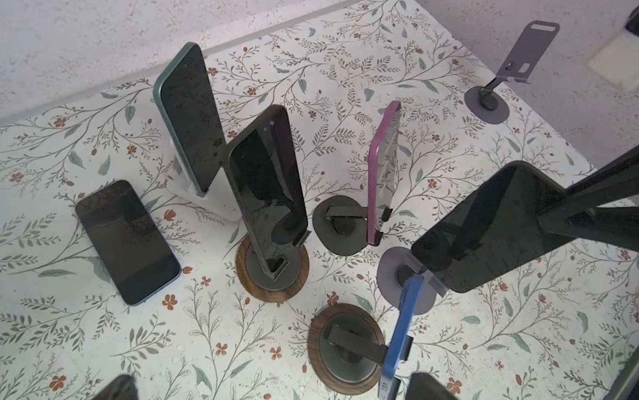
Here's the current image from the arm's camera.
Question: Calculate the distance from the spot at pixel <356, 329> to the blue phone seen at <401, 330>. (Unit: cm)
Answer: About 17.3 cm

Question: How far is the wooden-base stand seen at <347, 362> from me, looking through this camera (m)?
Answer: About 0.333 m

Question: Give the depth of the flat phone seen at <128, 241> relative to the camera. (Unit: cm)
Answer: About 32.9 cm

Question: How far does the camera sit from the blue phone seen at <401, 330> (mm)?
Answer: About 193 mm

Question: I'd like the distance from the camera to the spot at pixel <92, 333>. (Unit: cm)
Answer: About 28.4 cm

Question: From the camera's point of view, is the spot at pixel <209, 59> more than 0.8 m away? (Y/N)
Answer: N

